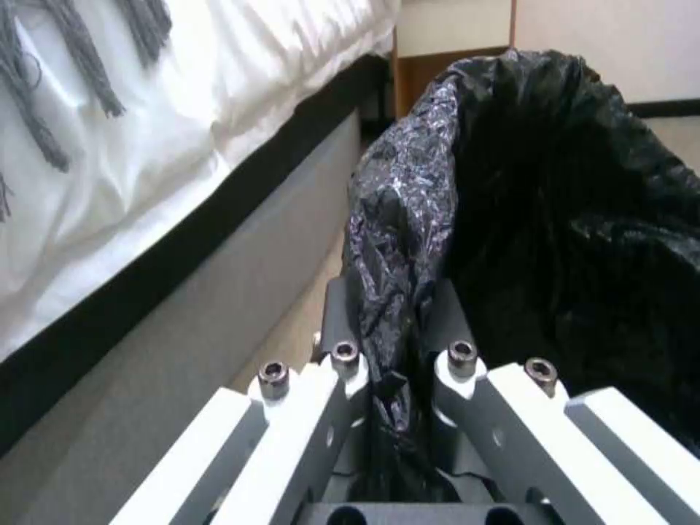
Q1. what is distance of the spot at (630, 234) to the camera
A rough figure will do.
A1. About 18 cm

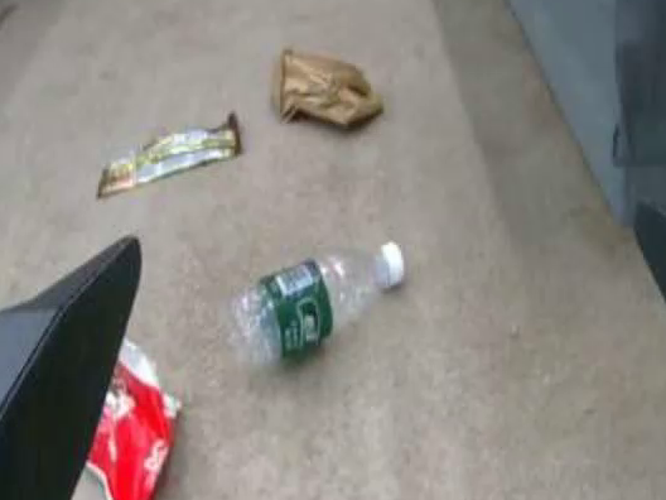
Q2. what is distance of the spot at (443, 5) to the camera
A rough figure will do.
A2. About 104 cm

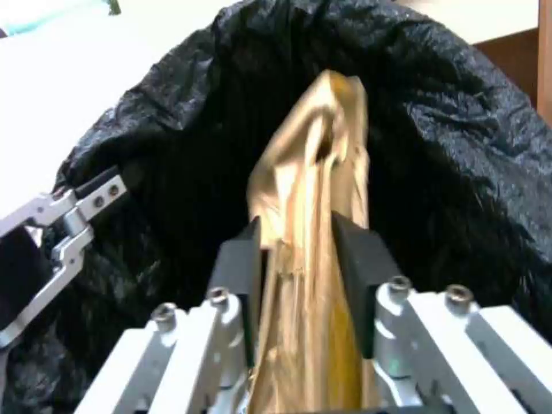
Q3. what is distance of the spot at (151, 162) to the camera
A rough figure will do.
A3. About 21 cm

